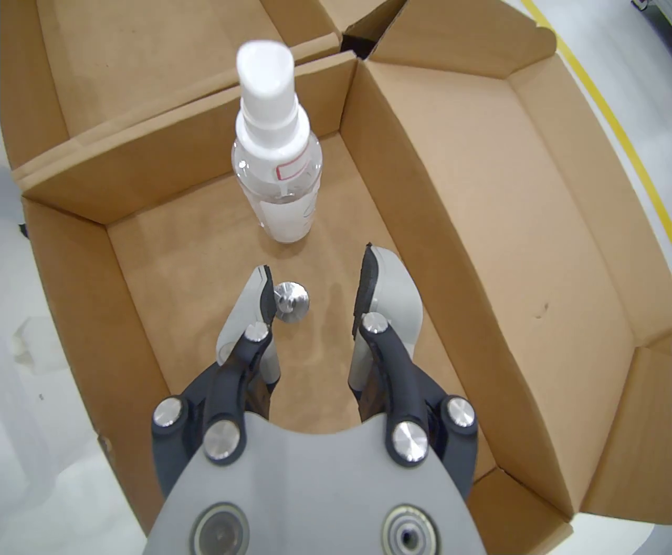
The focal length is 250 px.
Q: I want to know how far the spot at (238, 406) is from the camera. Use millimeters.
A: Its depth is about 65 mm.
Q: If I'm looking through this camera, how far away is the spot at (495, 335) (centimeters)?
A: It's 14.4 cm away.
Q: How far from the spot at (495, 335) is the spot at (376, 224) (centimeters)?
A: About 11.6 cm.
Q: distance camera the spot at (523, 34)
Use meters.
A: Around 0.195 m.
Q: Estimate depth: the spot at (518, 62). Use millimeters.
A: Its depth is about 225 mm.
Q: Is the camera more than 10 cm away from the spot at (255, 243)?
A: yes
